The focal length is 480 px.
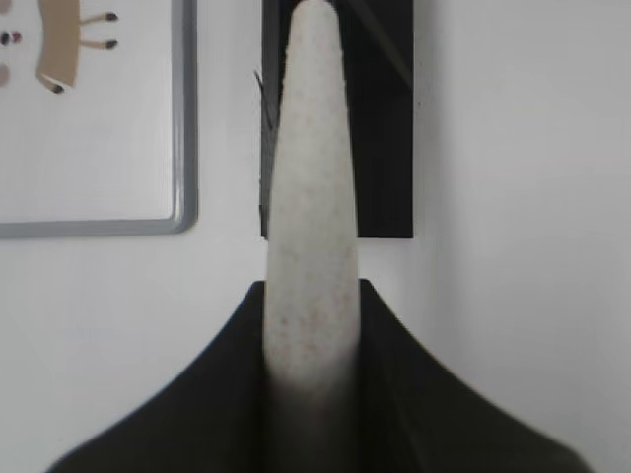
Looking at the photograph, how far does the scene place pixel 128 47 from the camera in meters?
0.260

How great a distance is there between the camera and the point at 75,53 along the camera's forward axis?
0.866 feet

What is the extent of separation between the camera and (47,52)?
26.6 cm

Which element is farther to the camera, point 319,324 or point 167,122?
point 167,122

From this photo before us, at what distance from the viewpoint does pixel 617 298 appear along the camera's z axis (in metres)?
0.230

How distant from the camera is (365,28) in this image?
169mm

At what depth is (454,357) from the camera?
0.782 feet

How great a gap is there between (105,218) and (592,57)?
258 mm

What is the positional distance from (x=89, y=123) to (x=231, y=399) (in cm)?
23.3

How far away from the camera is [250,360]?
0.084 meters

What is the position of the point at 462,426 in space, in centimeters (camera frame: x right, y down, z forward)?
(1.9, 2.8, 6.5)

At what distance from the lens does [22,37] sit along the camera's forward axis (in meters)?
0.268

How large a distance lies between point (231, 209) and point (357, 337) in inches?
6.79

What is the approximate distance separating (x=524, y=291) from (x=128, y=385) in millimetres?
208

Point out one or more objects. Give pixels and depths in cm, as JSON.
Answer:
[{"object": "board", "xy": [185, 119], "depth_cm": 25.6}, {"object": "black stand", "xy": [385, 119], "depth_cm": 24.4}]

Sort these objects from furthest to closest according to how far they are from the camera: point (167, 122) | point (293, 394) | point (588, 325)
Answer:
point (167, 122)
point (588, 325)
point (293, 394)

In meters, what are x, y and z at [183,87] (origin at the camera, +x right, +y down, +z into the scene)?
(-0.070, -0.069, 0.256)

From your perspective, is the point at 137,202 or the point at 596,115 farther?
the point at 137,202
